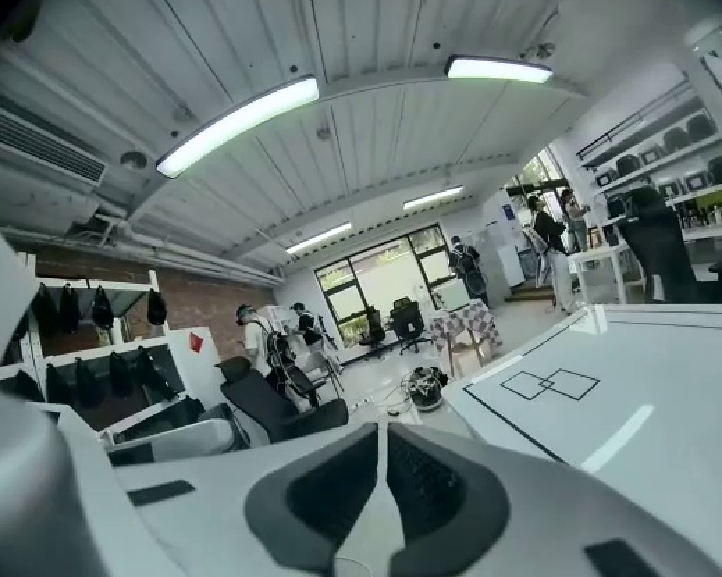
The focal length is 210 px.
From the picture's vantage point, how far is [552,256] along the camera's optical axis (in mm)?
2164

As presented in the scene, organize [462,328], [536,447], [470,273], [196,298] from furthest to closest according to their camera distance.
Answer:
[470,273]
[196,298]
[462,328]
[536,447]

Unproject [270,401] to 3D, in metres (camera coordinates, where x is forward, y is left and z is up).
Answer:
(1.457, 0.733, -0.866)

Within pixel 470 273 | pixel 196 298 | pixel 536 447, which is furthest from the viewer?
pixel 470 273

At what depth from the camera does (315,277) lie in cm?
498.3

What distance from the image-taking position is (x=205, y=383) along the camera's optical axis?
1.510 m

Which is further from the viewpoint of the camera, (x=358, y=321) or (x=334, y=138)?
(x=358, y=321)

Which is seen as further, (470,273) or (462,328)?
(470,273)

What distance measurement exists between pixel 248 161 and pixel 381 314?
3.859 metres

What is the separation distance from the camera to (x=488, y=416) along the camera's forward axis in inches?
11.65

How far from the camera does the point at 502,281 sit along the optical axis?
476.6 centimetres

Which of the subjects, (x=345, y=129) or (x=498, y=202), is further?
(x=498, y=202)

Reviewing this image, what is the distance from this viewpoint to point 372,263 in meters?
4.929

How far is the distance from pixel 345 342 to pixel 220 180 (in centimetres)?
391.8

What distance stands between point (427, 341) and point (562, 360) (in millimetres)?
4077

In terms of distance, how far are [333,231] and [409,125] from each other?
2.097 m

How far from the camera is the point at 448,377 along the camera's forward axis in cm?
212.4

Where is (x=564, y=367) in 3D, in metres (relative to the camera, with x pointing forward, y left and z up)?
(0.298, -0.418, -0.152)

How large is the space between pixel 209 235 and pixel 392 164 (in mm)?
2980

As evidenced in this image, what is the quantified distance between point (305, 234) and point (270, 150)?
2.273m

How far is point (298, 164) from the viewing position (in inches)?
94.21

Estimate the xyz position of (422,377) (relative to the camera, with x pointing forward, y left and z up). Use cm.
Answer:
(228.7, -72.6, -106.0)

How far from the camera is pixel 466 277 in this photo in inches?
150.55
